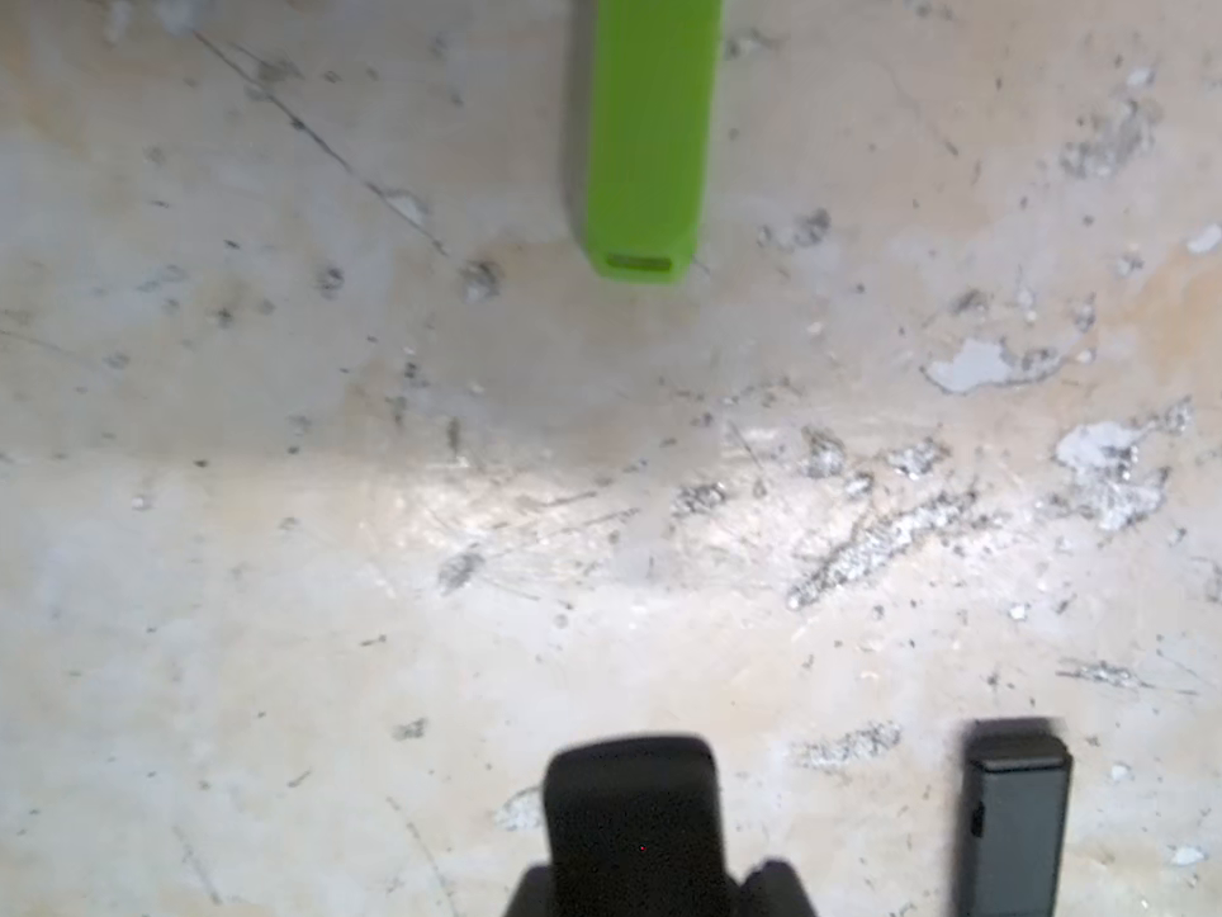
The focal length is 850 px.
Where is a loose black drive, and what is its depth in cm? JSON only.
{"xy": [1007, 846], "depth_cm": 17.2}
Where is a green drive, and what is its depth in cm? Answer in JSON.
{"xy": [652, 50], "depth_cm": 12.5}
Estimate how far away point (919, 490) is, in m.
0.157
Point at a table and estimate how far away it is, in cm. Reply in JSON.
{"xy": [19, 580], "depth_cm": 15.6}
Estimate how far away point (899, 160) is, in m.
0.139
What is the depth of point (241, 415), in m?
0.148
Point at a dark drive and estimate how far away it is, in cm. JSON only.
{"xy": [630, 813], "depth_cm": 8.6}
